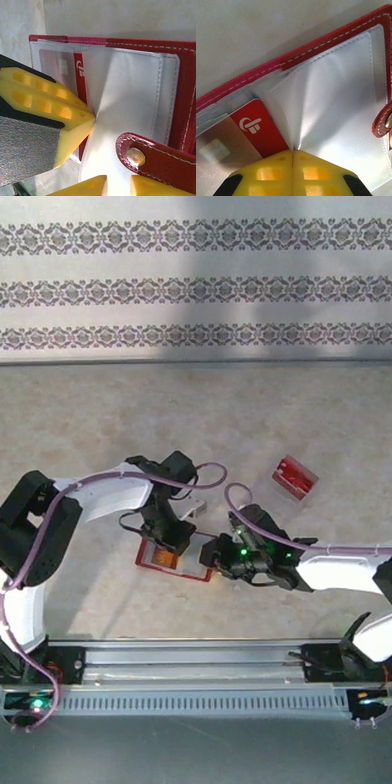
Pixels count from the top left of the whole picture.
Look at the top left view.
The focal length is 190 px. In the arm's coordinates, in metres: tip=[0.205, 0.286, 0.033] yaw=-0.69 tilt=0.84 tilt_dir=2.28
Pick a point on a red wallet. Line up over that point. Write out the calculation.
Red wallet: at (191, 89)
Where the gripper would land: (149, 165)
Gap right in the picture: about 0.023 m
Gap up in the picture: about 0.050 m
Picture right, in the arm's axes = (cos(yaw), sin(yaw)) = (cos(-0.69), sin(-0.69)) = (0.771, -0.637)
Picture up, in the arm's axes = (-sin(yaw), cos(yaw)) = (0.637, 0.771)
Move = gap right * picture right + gap up * picture up = 0.023 * (0.771, -0.637) + 0.050 * (0.637, 0.771) = (0.050, 0.024) m
New position = tip + move = (0.205, 0.286) + (0.050, 0.024) = (0.255, 0.310) m
Length of the move = sqrt(0.050^2 + 0.024^2) = 0.055 m
Lined up to begin with (within 0.02 m)? 0.055 >= 0.02, so no
